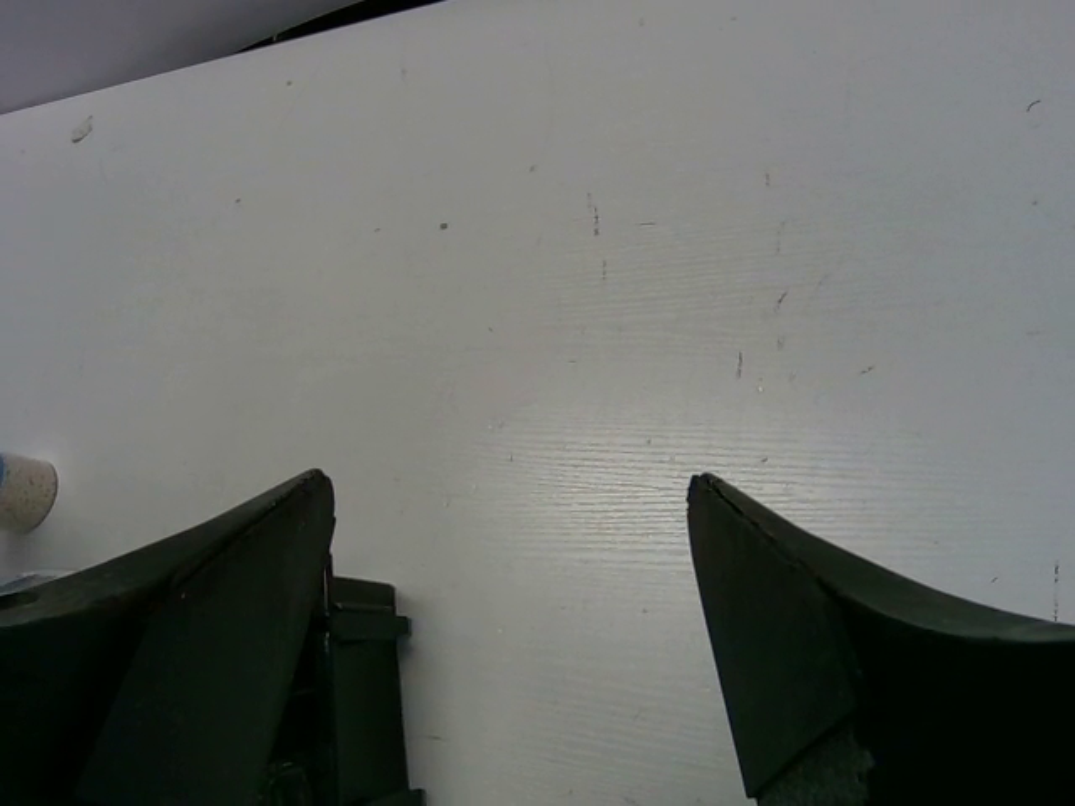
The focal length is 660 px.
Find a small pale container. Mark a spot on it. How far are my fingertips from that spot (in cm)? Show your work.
Where the fingertips would meet: at (510, 486), depth ≈ 14.9 cm
Small pale container: at (27, 479), depth ≈ 49.7 cm
Ahead = object depth − fingertip depth = 49.7 − 14.9 = 34.8 cm
Right of the fingertips ≈ -38.4 cm
Down from the fingertips ≈ 3.4 cm
Total distance = √(ahead² + right² + down²) = √(34.8² + (-38.4)² + 3.4²) = 51.9 cm
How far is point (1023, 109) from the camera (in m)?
0.350
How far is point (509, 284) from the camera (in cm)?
42.8
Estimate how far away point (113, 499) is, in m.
0.491
